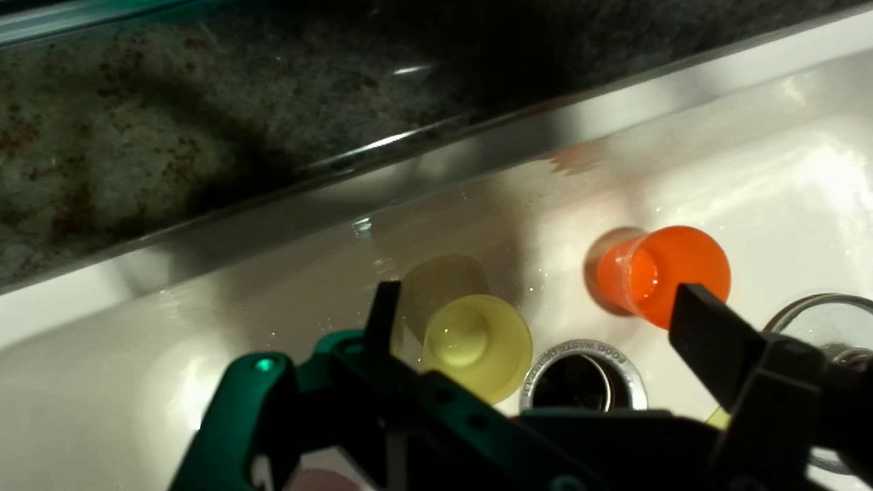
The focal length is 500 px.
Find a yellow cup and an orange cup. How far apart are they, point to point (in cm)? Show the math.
Yellow cup: pixel (477, 348), depth ≈ 41.8 cm
Orange cup: pixel (674, 256), depth ≈ 41.0 cm
Difference in the image plane ≈ 17.8 cm
Depth difference = 41.8 - 41.0 = 0.8 cm
Distance = √(difference in the image plane² + depth difference²) = √(17.8² + 0.8²) = 17.8 cm
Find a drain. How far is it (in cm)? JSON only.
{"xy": [583, 377], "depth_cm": 44.0}
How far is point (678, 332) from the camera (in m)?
0.156
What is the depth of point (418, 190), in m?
0.228
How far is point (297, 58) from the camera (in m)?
0.209
